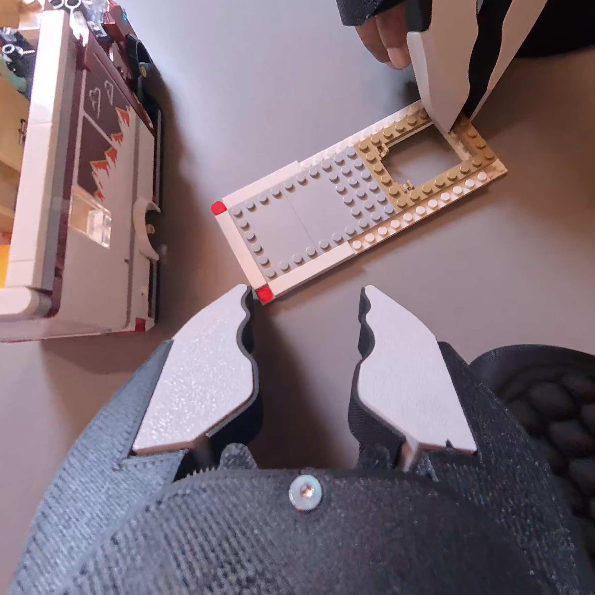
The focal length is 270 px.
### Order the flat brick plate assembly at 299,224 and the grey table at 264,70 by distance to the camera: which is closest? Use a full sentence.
Of the flat brick plate assembly at 299,224 and the grey table at 264,70, the lower depth value goes to the flat brick plate assembly.

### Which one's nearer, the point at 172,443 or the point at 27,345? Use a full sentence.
The point at 172,443 and the point at 27,345 differ in depth, and the closer of them is the point at 172,443.

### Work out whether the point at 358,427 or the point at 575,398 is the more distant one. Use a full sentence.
As for the point at 358,427 and the point at 575,398, the farther away is the point at 575,398.

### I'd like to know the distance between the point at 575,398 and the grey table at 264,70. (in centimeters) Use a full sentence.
The point at 575,398 and the grey table at 264,70 are 25.0 cm apart.

